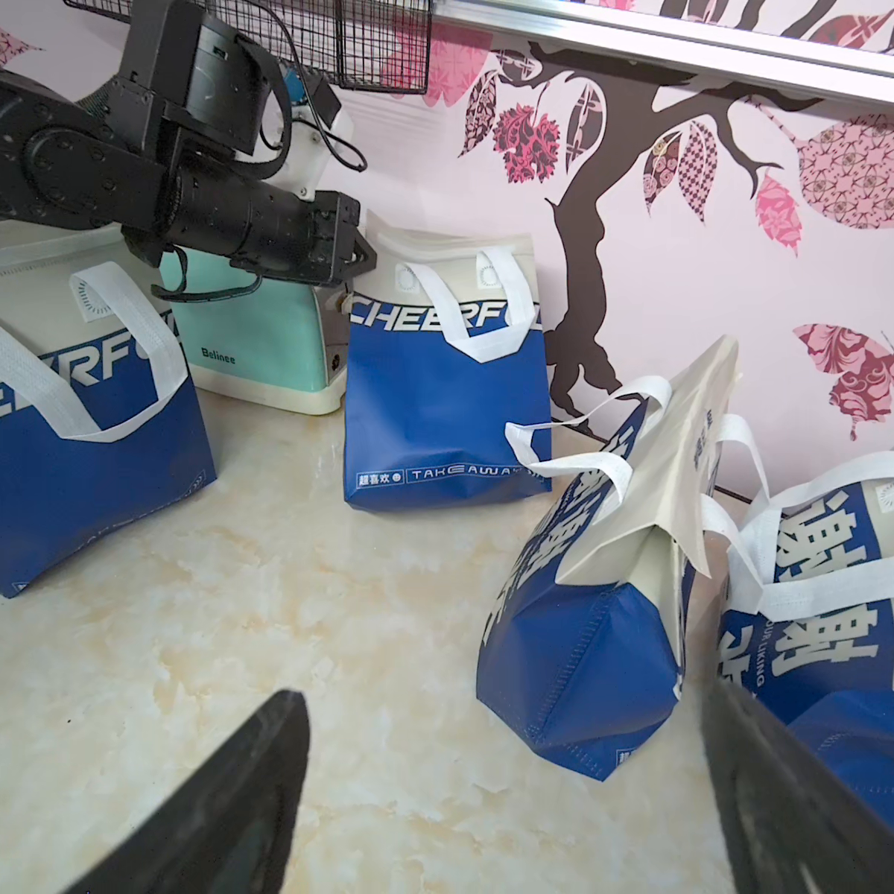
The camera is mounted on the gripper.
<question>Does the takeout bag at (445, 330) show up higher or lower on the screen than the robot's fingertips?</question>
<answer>higher</answer>
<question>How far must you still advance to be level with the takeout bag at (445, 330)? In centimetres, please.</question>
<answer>41.8 centimetres</answer>
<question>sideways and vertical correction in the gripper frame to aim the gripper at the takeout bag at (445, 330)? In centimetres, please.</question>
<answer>left: 6.2 centimetres, down: 5.0 centimetres</answer>
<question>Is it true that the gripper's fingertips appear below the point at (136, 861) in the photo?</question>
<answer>no</answer>
